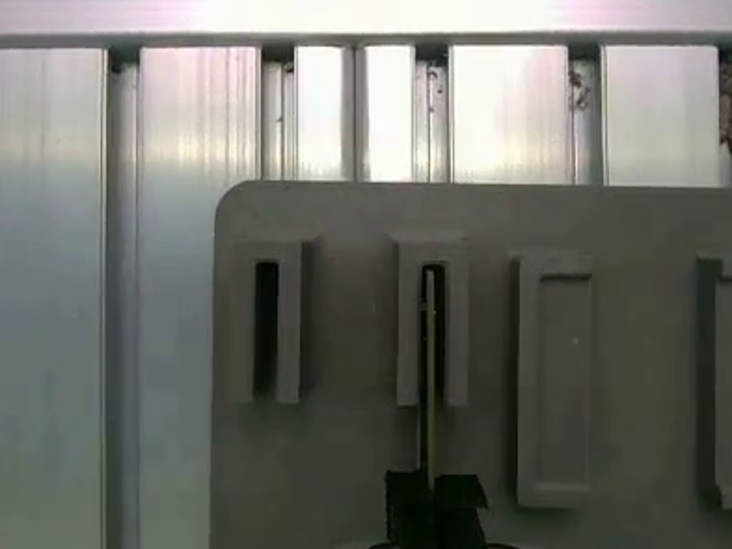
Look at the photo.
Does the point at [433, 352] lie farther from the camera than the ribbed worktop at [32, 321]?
No
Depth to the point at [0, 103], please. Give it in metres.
0.189 metres
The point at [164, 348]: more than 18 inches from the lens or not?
No
